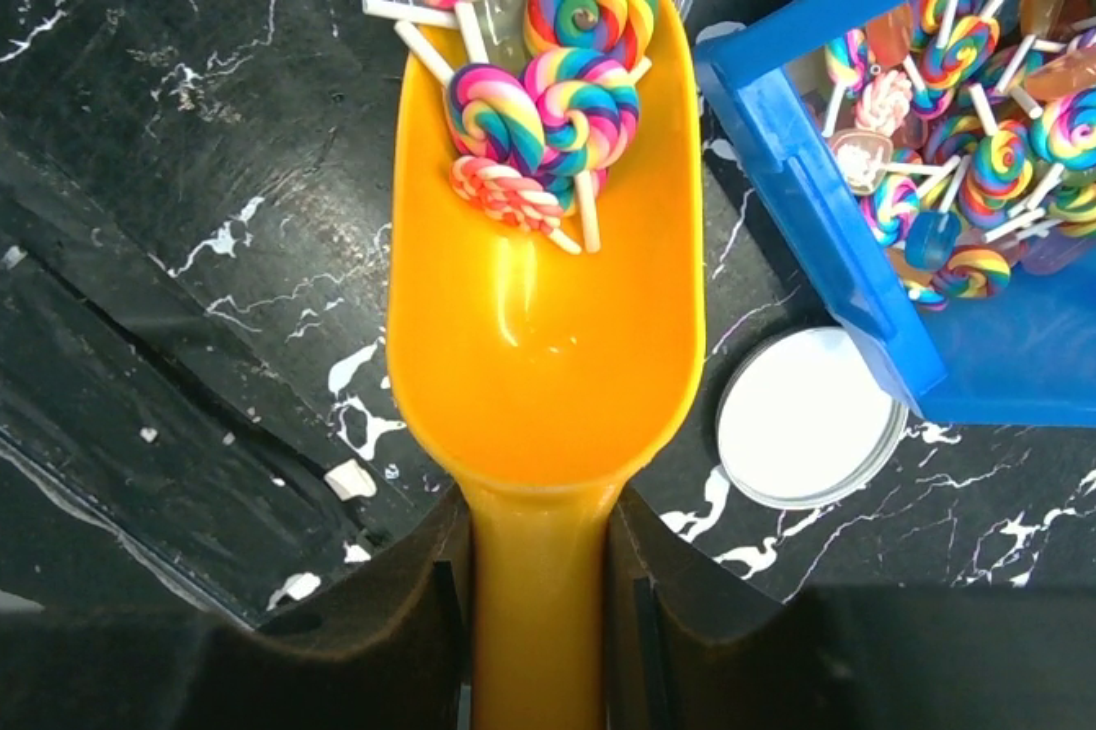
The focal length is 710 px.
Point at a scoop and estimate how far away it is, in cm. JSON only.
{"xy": [543, 338], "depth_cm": 14.9}
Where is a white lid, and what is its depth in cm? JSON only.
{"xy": [812, 425], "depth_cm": 31.0}
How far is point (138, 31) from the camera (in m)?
0.225
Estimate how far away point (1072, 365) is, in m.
0.220
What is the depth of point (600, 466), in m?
0.120
